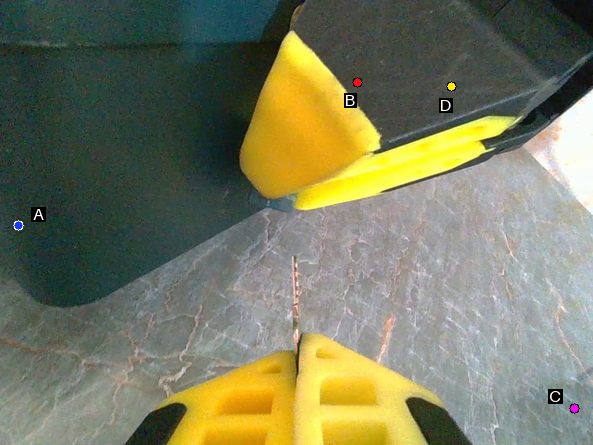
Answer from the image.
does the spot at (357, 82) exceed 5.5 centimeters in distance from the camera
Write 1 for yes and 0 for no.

1

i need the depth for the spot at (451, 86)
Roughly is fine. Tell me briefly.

Estimated at 7 centimeters.

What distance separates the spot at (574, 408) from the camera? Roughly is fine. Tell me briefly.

That's 26 centimeters.

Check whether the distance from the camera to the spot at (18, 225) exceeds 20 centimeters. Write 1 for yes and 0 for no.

0

